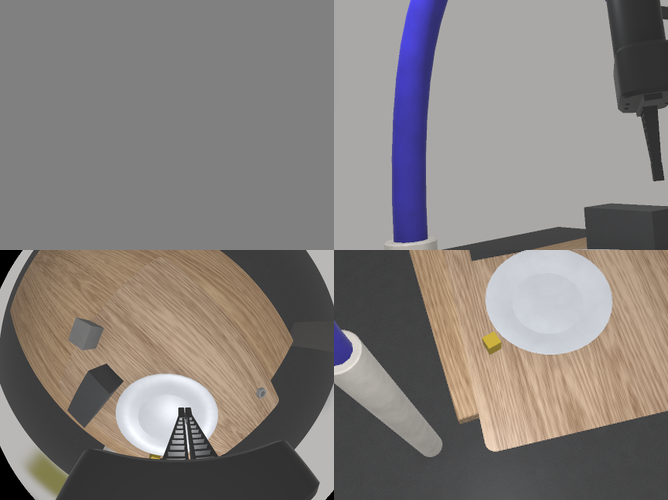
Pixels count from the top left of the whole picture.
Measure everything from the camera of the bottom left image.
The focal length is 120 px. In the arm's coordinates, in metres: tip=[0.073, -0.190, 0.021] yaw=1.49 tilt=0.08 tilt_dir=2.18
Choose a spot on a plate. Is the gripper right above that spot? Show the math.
Plate: pixel (159, 410)
Going straight down, the gripper lands at: (178, 383)
Offset right in the image ≈ -0.042 m
Offset up in the image ≈ -0.068 m
Image right, in the arm's axes = (cos(yaw), sin(yaw)) = (cos(1.49), sin(1.49)) = (0.081, 0.997)
Image up, in the arm's axes = (-sin(yaw), cos(yaw)) = (-0.997, 0.081)
Move = offset right × image right + offset up × image up = -0.042 × (0.081, 0.997) + (-0.068) × (-0.997, 0.081) = (0.064, -0.047) m
Target = tip + move = (0.073, -0.190) + (0.064, -0.047) = (0.137, -0.237) m
Length of the move = √(0.064² + (-0.047)²) = 0.079 m
Lined up (within 0.02 m)? 0.079 ≥ 0.02, so no
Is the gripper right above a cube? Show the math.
Cube: pixel (85, 334)
Going straight down, the gripper lands at: (178, 383)
Offset right in the image ≈ -0.174 m
Offset up in the image ≈ 0.100 m
Image right, in the arm's axes = (cos(yaw), sin(yaw)) = (cos(1.49), sin(1.49)) = (0.081, 0.997)
Image up, in the arm's axes = (-sin(yaw), cos(yaw)) = (-0.997, 0.081)
Move = offset right × image right + offset up × image up = -0.174 × (0.081, 0.997) + 0.100 × (-0.997, 0.081) = (-0.114, -0.165) m
Target = tip + move = (0.073, -0.190) + (-0.114, -0.165) = (-0.041, -0.355) m
Length of the move = √((-0.114)² + (-0.165)²) = 0.201 m
Lined up (within 0.02 m)? 0.201 ≥ 0.02, so no
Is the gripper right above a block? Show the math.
Block: pixel (93, 393)
Going straight down, the gripper lands at: (178, 383)
Offset right in the image ≈ -0.150 m
Offset up in the image ≈ -0.002 m
Image right, in the arm's axes = (cos(yaw), sin(yaw)) = (cos(1.49), sin(1.49)) = (0.081, 0.997)
Image up, in the arm's axes = (-sin(yaw), cos(yaw)) = (-0.997, 0.081)
Move = offset right × image right + offset up × image up = -0.150 × (0.081, 0.997) + (-0.002) × (-0.997, 0.081) = (-0.010, -0.150) m
Target = tip + move = (0.073, -0.190) + (-0.010, -0.150) = (0.063, -0.340) m
Length of the move = √((-0.010)² + (-0.150)²) = 0.150 m
Lined up (within 0.02 m)? 0.150 ≥ 0.02, so no
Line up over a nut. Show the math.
Nut: pixel (262, 393)
Going straight down, the gripper lands at: (178, 383)
Offset right in the image ≈ 0.232 m
Offset up in the image ≈ -0.041 m
Image right, in the arm's axes = (cos(yaw), sin(yaw)) = (cos(1.49), sin(1.49)) = (0.081, 0.997)
Image up, in the arm's axes = (-sin(yaw), cos(yaw)) = (-0.997, 0.081)
Move = offset right × image right + offset up × image up = 0.232 × (0.081, 0.997) + (-0.041) × (-0.997, 0.081) = (0.060, 0.228) m
Target = tip + move = (0.073, -0.190) + (0.060, 0.228) = (0.133, 0.038) m
Length of the move = √(0.060² + 0.228²) = 0.236 m
Lined up before the move (within 0.02 m)? 0.236 ≥ 0.02, so no
